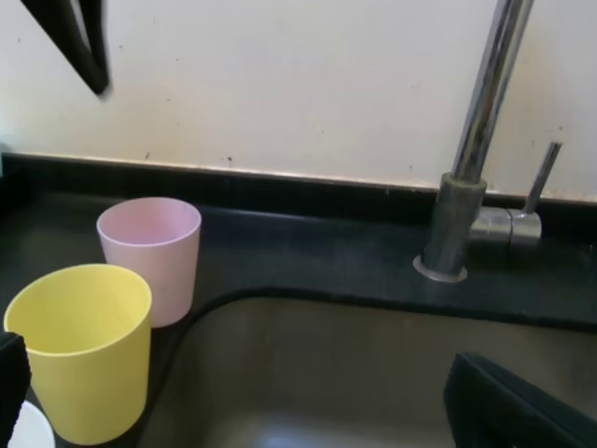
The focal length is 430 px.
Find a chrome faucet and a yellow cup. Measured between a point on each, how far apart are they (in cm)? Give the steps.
Chrome faucet: at (464, 221), depth: about 36.9 cm
Yellow cup: at (78, 315), depth: about 26.8 cm
Gap across the image: about 29.8 cm
Depth gap = 36.9 - 26.8 = 10.1 cm
Total distance = sqrt(gap across the image^2 + depth gap^2) = sqrt(29.8^2 + 10.1^2) = 31.5 cm
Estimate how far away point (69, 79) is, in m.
0.489
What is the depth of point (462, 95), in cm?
43.3
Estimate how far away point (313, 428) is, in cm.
28.1
